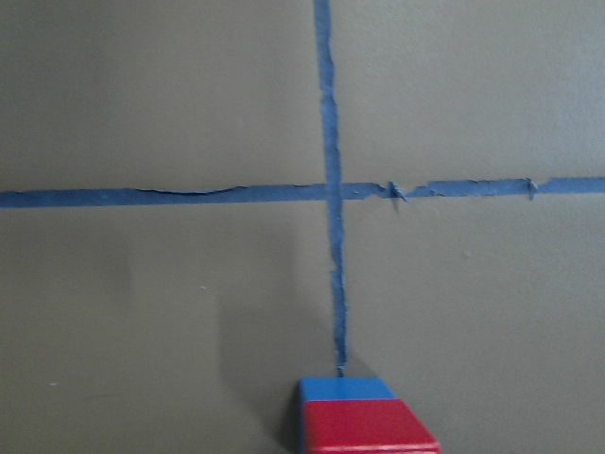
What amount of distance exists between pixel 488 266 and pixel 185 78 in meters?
0.220

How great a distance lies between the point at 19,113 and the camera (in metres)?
0.257

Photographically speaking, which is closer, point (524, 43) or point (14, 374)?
point (14, 374)

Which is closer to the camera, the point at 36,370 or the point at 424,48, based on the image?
the point at 36,370

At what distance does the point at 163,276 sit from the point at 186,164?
6.9 centimetres

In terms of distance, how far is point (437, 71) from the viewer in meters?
0.277

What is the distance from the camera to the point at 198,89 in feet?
0.872

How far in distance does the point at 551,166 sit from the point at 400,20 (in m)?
0.134

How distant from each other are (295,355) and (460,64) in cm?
20.9

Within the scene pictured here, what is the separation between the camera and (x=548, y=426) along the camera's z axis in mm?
277

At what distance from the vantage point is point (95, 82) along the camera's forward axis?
0.856ft

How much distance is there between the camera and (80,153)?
0.259 meters

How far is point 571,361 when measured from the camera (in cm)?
27.9

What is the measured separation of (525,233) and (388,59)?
0.459ft

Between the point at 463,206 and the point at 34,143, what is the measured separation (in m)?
0.262

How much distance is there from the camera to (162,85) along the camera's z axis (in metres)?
0.264

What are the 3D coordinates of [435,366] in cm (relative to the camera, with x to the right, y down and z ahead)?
(8.2, 8.5, 27.2)

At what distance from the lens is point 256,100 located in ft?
0.880

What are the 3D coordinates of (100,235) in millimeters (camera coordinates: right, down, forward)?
(-119, 4, 259)

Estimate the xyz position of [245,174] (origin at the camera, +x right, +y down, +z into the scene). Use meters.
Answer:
(-0.035, -0.033, 0.267)
